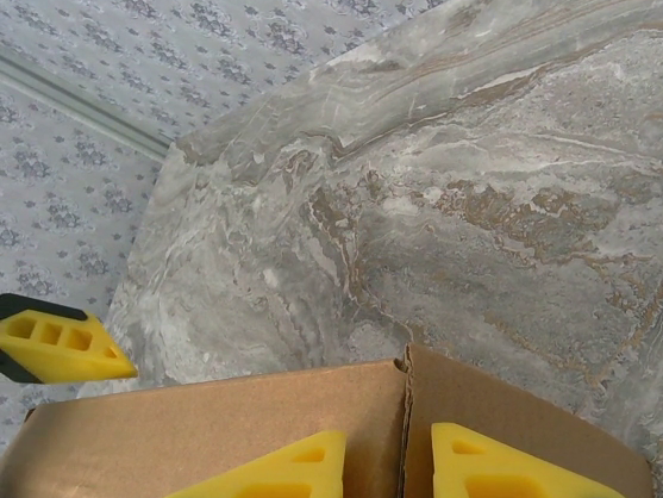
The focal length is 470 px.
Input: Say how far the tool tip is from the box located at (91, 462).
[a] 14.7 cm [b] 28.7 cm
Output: [a] 14.7 cm
